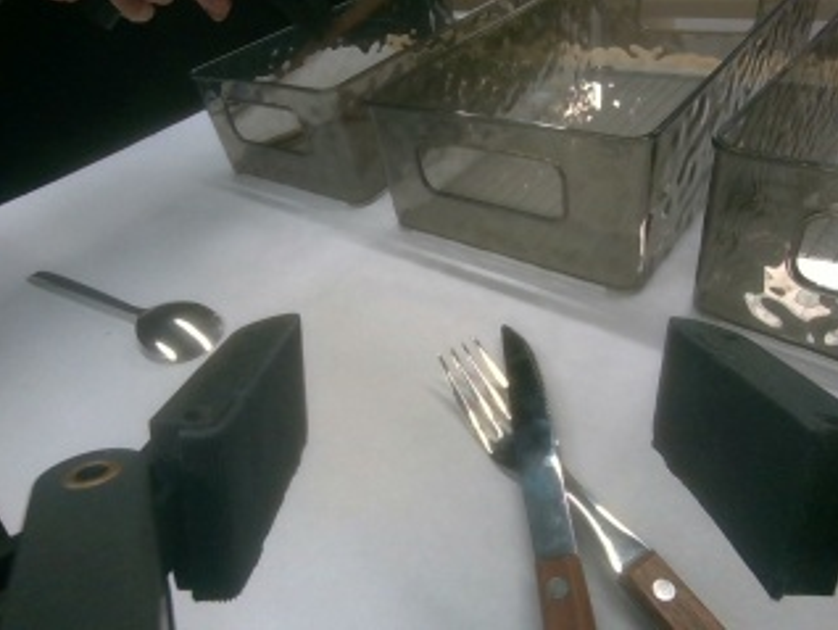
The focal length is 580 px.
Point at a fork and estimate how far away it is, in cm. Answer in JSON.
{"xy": [636, 568], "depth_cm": 15.9}
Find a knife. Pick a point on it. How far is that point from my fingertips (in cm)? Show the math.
Where the fingertips would meet: at (474, 347), depth ≈ 11.2 cm
Knife: at (562, 586), depth ≈ 16.0 cm
Forward = object depth - fingertip depth = 16.0 - 11.2 = 4.8 cm
Right of the fingertips ≈ 2.9 cm
Down from the fingertips ≈ 7.0 cm
Total distance = √(forward² + right² + down²) = √(4.8² + 2.9² + 7.0²) = 9.0 cm
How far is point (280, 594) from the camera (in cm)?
18.6
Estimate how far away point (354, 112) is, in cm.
33.4
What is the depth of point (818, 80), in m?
0.272
